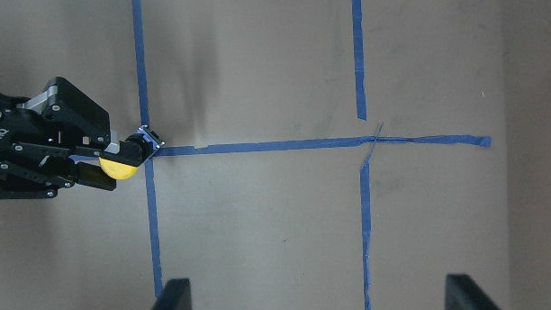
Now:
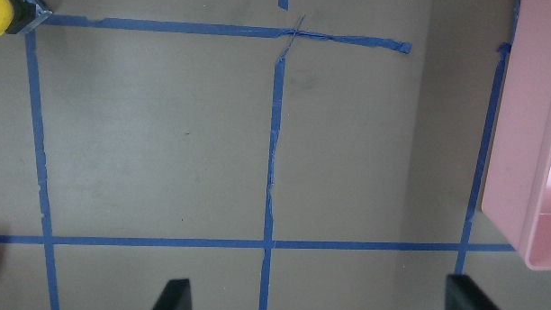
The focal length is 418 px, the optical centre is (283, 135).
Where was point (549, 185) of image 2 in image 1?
out of view
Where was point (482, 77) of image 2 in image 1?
out of view
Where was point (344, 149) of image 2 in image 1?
[437, 245]
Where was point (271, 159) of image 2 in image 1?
[365, 259]
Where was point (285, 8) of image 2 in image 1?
[364, 119]
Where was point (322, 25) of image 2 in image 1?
[401, 130]
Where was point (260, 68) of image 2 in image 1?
[346, 174]
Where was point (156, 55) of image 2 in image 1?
[252, 172]
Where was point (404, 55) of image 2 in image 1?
[485, 148]
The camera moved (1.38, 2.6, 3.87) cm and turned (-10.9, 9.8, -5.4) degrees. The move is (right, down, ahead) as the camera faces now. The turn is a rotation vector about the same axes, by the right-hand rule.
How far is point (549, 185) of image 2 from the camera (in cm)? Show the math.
Match in image 1: out of view, so can't triangulate
Depth ~ 48.6 cm
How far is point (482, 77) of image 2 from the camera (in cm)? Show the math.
Match in image 1: out of view, so can't triangulate
Depth ~ 44.6 cm
